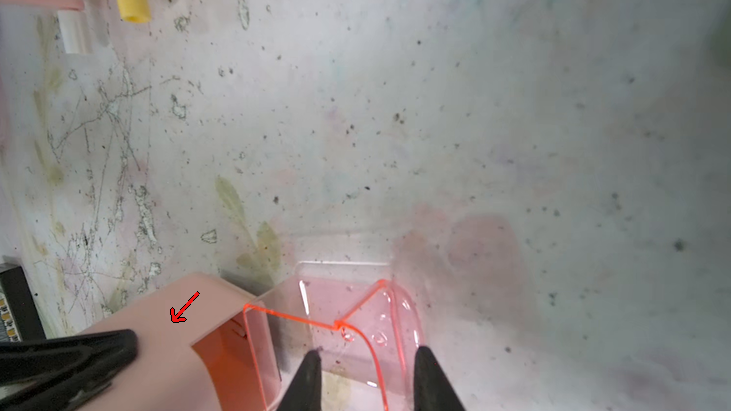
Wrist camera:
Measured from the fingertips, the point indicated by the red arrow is 9 centimeters away.
